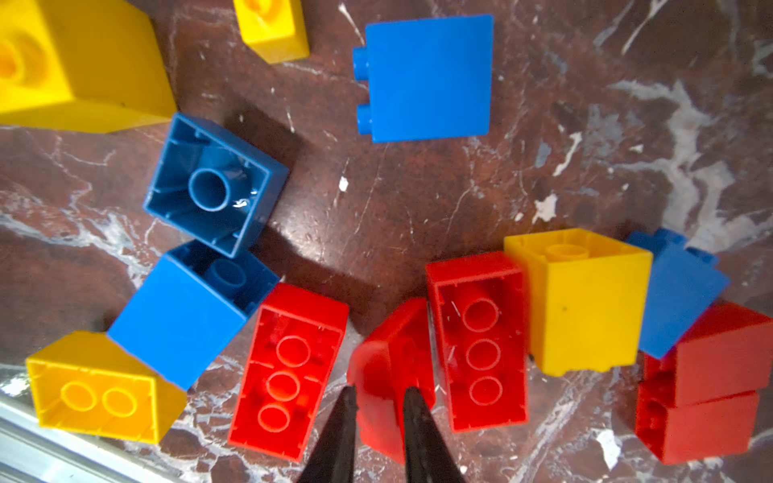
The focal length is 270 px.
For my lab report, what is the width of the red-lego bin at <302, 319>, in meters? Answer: approx. 0.031m
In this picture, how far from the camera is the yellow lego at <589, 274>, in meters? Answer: approx. 0.084m
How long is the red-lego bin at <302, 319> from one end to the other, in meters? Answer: approx. 0.066m
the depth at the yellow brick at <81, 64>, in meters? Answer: approx. 0.069m
